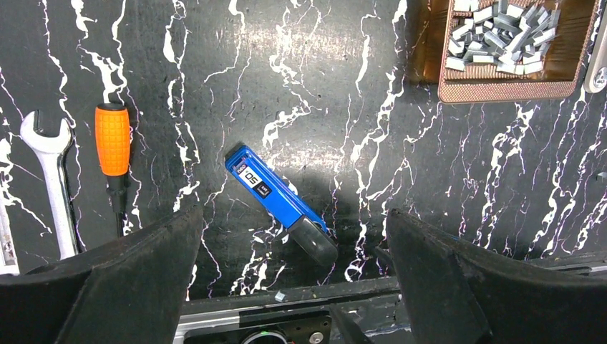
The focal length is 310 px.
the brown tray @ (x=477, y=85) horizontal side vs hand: Right.
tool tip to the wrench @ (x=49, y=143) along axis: 114 mm.
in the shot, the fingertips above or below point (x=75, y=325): Above.
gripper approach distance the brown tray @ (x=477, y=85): 201 mm.
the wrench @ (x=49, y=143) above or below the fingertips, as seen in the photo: Above.
